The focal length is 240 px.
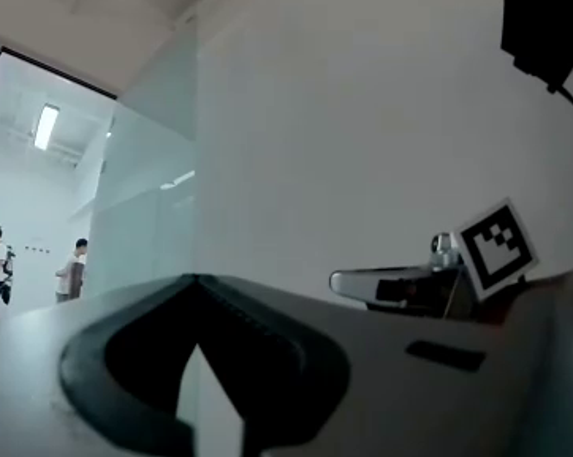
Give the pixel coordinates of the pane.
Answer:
(146, 181)

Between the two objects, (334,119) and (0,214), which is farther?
(0,214)

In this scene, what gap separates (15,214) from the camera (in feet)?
7.682

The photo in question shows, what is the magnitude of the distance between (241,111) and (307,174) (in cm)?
46.3

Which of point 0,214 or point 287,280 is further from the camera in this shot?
point 0,214

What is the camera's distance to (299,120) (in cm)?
79.4

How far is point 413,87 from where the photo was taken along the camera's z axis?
606 mm

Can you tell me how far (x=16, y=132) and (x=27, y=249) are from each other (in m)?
2.144

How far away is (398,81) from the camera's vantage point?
62.9 centimetres

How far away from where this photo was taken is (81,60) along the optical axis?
90.4 centimetres

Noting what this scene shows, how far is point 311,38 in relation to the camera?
0.791 meters

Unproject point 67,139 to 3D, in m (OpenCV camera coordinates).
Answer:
(-3.789, -1.381, 2.801)

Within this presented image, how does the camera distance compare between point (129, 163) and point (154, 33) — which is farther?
point (154, 33)

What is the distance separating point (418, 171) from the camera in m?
0.604

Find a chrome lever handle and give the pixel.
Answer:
(385, 283)

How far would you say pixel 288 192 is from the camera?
2.605ft

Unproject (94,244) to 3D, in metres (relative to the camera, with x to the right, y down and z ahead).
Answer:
(-0.964, 0.144, 0.997)

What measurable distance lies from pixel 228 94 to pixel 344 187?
741 mm

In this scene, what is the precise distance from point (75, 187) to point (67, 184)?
7.52 inches
